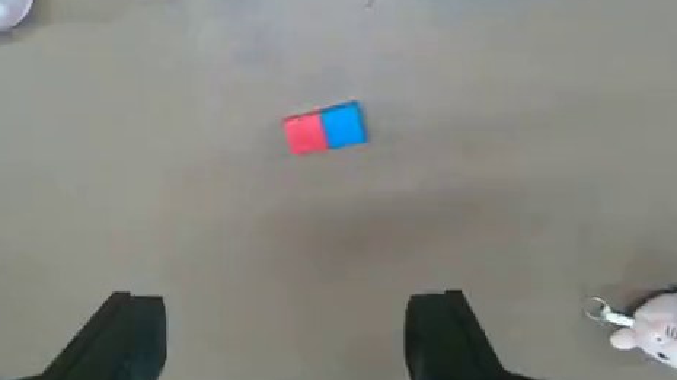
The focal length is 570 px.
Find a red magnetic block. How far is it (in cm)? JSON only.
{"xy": [303, 130], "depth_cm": 52.6}
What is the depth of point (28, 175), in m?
0.582
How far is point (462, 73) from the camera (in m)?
0.543
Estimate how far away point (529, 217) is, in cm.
56.1
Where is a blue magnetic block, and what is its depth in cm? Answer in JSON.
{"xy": [342, 120], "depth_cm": 52.1}
